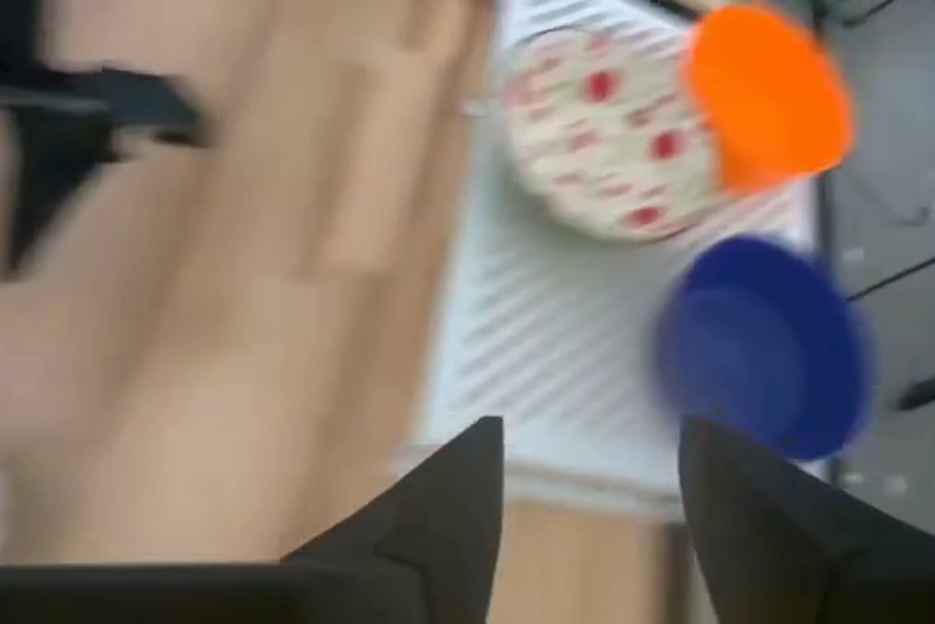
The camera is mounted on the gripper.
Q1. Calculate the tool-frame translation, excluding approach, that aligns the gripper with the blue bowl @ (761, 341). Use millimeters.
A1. right 117 millimeters / down 71 millimeters

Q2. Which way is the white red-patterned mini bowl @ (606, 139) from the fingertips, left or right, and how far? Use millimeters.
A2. right 24 millimeters

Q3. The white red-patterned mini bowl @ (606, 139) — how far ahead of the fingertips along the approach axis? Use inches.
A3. ~10.5 inches

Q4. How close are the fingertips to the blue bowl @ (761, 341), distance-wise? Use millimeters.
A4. ~274 millimeters

